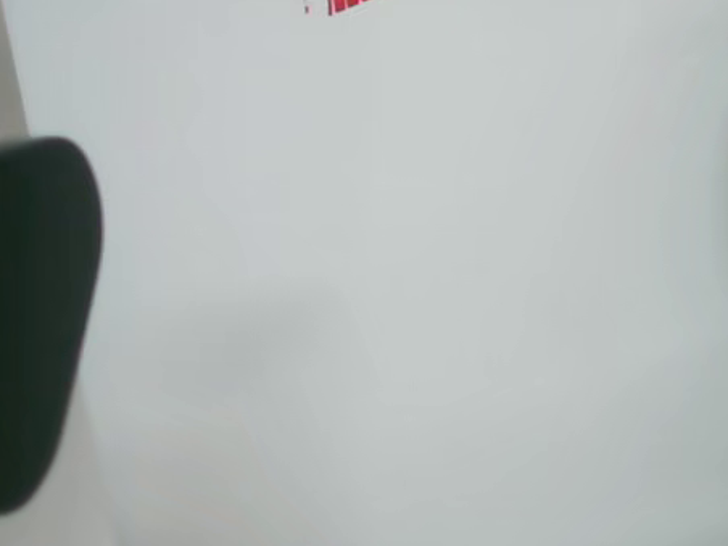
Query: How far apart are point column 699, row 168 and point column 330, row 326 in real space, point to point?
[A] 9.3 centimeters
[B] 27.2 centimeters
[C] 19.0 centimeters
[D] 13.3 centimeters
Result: [D]
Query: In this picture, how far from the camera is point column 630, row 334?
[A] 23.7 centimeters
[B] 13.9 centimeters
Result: [A]
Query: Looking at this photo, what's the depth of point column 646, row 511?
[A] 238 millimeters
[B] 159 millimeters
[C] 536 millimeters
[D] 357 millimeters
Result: [A]
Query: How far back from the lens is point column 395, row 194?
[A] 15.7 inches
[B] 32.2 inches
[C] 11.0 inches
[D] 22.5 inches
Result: [C]
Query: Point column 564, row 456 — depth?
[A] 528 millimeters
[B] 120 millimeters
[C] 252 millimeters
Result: [C]
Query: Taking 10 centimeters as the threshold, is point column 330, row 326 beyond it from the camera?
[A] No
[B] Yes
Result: [B]
